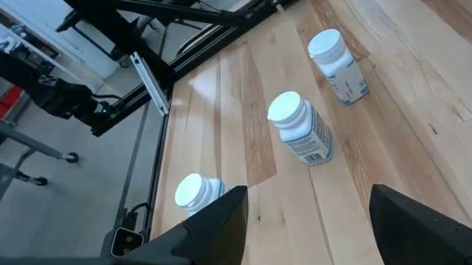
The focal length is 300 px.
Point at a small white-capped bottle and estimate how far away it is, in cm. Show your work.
Position in the image: (201, 190)
Opposite edges: (176, 204), (214, 179)
Size in pixels = √((214 − 176)² + (204 − 179)²) = 45 px
Actual size ≈ 4.9 cm
Distance from the camera = focal length × actual size / size in pixels = 300 × 4.9 / 45 = 32.7 cm
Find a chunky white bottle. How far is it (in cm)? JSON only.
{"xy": [304, 132], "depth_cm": 31.7}
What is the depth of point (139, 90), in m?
0.78
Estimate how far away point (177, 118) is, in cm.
63.4
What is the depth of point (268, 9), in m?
0.65
